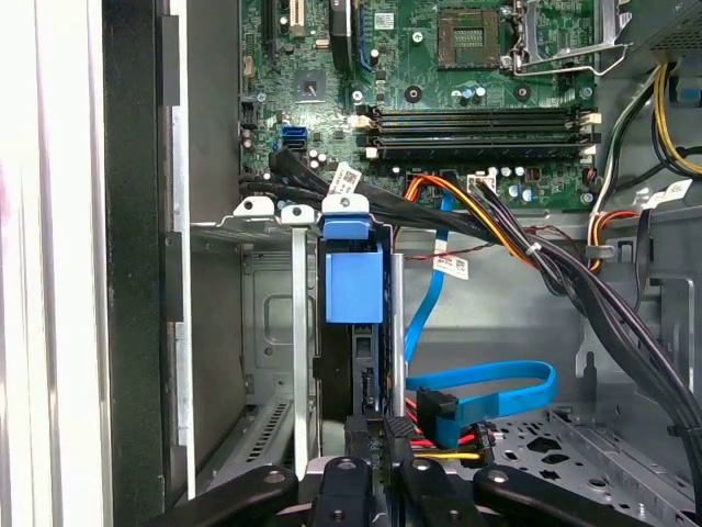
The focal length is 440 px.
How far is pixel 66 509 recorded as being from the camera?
0.333m

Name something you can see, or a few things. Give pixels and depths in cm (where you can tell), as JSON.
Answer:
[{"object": "metal drive cage", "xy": [269, 331], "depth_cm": 31.8}, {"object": "disk", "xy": [353, 283], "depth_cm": 16.3}, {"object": "blue data cable", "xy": [483, 384]}]

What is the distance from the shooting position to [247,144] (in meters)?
0.298

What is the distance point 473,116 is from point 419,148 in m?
0.049

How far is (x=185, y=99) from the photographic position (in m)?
0.154

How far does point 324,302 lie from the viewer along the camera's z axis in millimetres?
168

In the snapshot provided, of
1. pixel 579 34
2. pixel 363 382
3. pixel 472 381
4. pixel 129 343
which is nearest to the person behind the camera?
pixel 129 343

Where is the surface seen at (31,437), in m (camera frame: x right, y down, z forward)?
(-0.247, 0.130, 0.333)

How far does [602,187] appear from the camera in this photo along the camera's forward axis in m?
0.292

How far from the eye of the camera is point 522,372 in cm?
19.4

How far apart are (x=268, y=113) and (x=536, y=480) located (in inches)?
10.84

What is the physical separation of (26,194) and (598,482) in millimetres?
426

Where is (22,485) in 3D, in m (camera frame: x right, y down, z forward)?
(-0.253, 0.167, 0.334)

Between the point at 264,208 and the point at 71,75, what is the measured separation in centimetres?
27.5

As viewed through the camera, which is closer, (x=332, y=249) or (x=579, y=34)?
(x=332, y=249)

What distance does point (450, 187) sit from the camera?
26.0 cm

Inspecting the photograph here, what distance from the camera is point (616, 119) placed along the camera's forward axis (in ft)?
1.001

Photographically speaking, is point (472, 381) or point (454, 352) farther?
point (454, 352)
